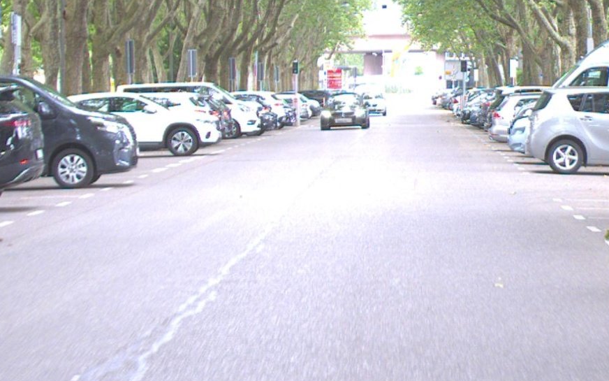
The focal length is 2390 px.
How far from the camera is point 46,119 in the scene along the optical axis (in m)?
32.7

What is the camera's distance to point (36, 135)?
3264cm

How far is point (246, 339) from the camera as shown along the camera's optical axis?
49.6 feet

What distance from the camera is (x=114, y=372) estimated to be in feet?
43.2

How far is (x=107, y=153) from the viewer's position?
40221mm

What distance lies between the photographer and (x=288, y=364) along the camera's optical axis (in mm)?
13679

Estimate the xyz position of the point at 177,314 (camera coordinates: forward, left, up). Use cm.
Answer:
(1694, 90, -86)

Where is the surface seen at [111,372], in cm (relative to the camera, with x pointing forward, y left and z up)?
(1330, 106, -100)

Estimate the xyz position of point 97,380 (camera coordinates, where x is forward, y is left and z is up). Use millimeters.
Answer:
(13055, 1117, -1020)

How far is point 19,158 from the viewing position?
107ft

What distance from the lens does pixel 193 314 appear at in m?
16.9

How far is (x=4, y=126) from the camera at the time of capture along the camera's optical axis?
107 feet
